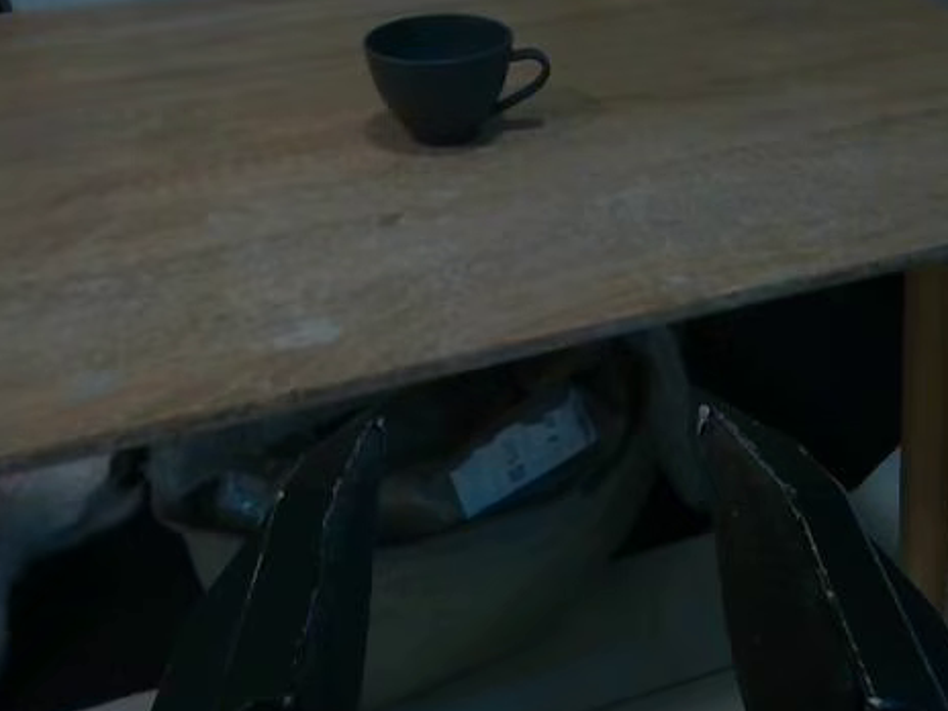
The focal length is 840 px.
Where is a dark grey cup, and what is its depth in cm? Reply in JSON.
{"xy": [440, 66], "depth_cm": 42.8}
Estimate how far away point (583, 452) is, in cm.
68.9
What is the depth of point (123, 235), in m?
0.412
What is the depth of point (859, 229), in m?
0.390
